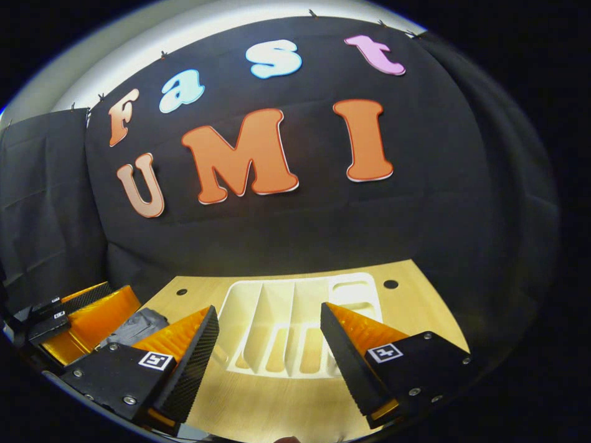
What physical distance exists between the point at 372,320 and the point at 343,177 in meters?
0.539

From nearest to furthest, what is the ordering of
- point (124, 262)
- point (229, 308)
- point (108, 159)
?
point (229, 308)
point (108, 159)
point (124, 262)

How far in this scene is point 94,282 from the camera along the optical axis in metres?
0.595

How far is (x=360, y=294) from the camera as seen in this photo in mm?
373

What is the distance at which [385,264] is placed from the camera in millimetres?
720

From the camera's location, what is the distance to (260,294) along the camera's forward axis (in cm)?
43.5

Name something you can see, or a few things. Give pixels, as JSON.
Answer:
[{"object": "schoolbag", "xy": [135, 328]}]

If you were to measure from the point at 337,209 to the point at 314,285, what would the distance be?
30.1 cm

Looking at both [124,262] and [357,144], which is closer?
[357,144]

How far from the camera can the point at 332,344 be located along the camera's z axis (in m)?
0.106

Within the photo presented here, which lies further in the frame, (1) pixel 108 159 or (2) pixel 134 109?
(1) pixel 108 159

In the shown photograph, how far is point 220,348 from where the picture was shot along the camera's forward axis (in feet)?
1.168

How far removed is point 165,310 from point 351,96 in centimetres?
108.5

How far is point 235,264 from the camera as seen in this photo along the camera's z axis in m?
0.780

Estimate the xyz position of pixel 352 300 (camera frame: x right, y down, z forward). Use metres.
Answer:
(0.120, 0.176, 0.364)

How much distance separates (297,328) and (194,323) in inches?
17.71

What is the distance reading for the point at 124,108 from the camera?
19.59 inches

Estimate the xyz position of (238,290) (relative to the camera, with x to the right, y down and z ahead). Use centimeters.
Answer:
(-13.9, 20.1, 46.6)
